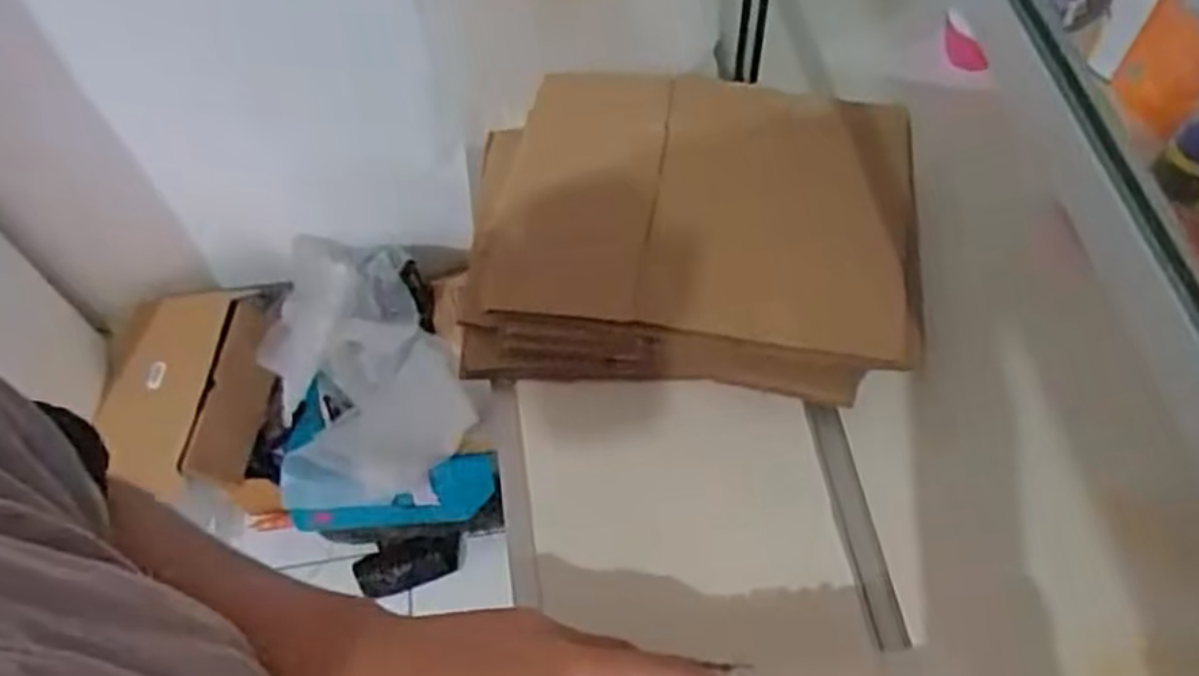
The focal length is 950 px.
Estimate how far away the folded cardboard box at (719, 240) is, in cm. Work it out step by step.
Edges: (472, 240), (916, 240)
Actual size ≈ 23.1 cm
Apparent size = 916 - 472 = 444 px
Depth = focal length × actual size / apparent size = 950 × 23.1 / 444 = 49.4 cm
